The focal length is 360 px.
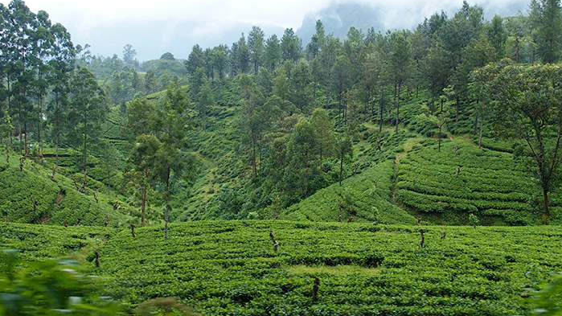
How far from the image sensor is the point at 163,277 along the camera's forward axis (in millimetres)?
14163

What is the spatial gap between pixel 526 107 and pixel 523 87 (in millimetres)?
1625

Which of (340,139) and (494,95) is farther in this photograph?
(340,139)

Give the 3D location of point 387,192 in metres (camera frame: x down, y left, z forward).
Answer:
(2.99, -9.26, 31.04)

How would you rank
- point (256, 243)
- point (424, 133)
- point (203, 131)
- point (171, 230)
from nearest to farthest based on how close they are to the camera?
point (256, 243)
point (171, 230)
point (424, 133)
point (203, 131)

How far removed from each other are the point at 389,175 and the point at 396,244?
1644 cm

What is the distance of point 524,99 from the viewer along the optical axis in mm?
23565

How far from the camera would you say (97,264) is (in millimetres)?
16099

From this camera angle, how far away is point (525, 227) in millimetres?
22569

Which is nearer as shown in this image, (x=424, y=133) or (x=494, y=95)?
(x=494, y=95)

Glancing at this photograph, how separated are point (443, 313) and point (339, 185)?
2440cm

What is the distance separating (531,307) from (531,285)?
11.7m

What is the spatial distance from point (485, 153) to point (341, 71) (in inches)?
1290

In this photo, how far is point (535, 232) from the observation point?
2095 cm

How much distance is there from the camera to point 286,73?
69.2 meters

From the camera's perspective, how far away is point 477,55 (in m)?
37.9

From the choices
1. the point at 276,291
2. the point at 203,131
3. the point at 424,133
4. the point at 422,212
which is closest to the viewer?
the point at 276,291

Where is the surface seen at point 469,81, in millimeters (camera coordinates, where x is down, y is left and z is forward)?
(-8372, -20687, 38965)

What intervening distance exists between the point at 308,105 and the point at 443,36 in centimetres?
2266

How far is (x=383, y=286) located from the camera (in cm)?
1250

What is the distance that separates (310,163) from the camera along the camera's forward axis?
119 feet

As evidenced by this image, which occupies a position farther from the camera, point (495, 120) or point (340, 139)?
point (340, 139)

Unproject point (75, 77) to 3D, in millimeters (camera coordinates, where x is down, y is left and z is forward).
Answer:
(-11568, 29572, 51446)
